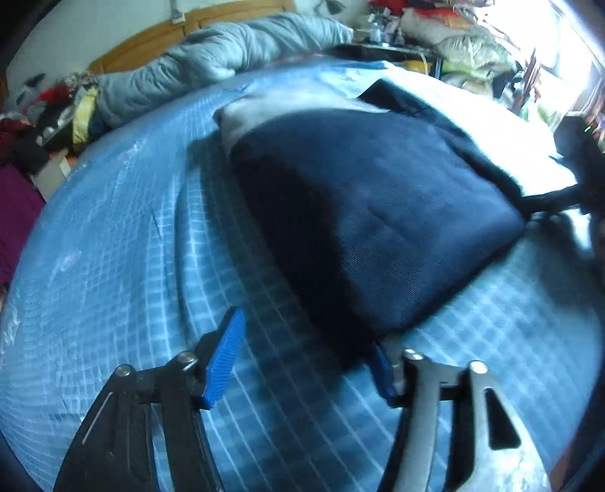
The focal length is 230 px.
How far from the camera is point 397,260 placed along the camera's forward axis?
10.3 centimetres

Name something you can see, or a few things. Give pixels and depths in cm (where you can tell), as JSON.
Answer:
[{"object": "blue grid-patterned bedspread", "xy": [114, 246], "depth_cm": 18.8}, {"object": "grey quilt", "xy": [227, 53]}, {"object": "dark navy garment", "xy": [378, 208], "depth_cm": 11.6}, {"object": "pale cloth", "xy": [242, 114], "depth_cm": 25.6}]

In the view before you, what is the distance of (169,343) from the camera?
12.4cm

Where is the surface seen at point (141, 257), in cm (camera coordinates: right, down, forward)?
(-13.9, 0.2, 17.1)

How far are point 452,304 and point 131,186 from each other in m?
0.393

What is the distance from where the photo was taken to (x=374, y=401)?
0.304 feet

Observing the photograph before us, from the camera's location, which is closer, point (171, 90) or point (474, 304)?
point (474, 304)

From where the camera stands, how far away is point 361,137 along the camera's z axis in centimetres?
15.1

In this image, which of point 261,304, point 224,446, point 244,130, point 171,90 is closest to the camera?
point 224,446

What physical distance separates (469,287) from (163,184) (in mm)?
320

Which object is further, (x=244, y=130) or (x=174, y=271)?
(x=244, y=130)

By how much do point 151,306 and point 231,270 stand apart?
0.067 metres

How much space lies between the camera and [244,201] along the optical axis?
18.9cm

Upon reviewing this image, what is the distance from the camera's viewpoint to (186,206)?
0.649ft

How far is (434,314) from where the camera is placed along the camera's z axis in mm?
115

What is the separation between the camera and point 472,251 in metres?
0.106

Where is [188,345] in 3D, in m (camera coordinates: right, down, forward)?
(-0.068, 0.055, 0.124)

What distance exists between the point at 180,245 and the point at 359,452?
180 mm
